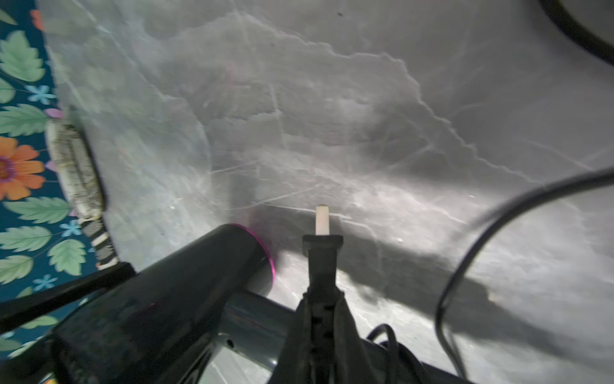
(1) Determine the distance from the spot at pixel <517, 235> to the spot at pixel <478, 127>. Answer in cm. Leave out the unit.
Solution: 5.9
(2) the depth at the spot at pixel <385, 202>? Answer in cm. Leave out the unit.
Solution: 14.7
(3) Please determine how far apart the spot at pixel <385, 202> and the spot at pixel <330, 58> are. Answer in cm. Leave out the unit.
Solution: 9.9
